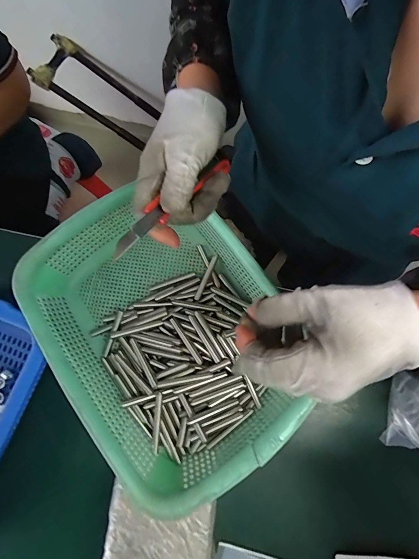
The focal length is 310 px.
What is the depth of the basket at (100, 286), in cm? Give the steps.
Endpoints: (80, 210), (246, 478)
True span ≈ 33.9 cm
Apparent span = sqrt((246 - 80)^2 + (478 - 210)^2) = 315 px
Distance = focal length * true span / apparent span = 310 * 33.9 / 315 = 33.4 cm
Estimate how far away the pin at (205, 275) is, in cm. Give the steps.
Endpoints: (216, 255), (196, 300)
True span ≈ 6.0 cm
Apparent span = sqrt((216 - 196)^2 + (300 - 255)^2) = 49 px
Distance = focal length * true span / apparent span = 310 * 6.0 / 49 = 38.0 cm
